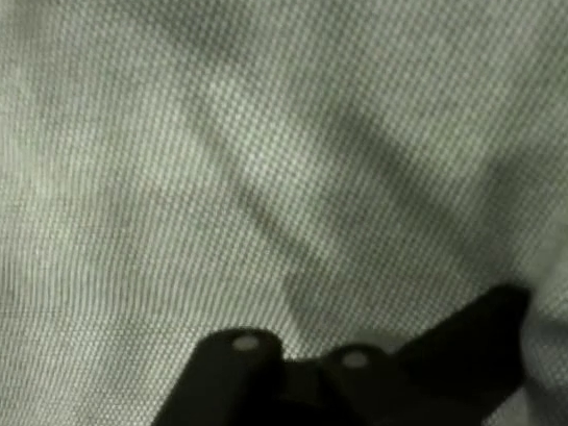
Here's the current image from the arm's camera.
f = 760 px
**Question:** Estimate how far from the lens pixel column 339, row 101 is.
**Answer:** 14.8 centimeters from the camera.

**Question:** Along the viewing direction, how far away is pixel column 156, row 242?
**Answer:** Roughly 17.2 centimeters.

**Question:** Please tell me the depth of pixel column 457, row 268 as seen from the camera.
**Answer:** It's about 14.7 centimeters away.

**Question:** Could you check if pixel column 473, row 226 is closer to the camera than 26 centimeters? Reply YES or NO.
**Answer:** YES.

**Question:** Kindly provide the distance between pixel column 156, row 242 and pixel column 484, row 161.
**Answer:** ~7.4 centimeters

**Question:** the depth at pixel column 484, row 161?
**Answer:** Estimated at 14.0 centimeters.

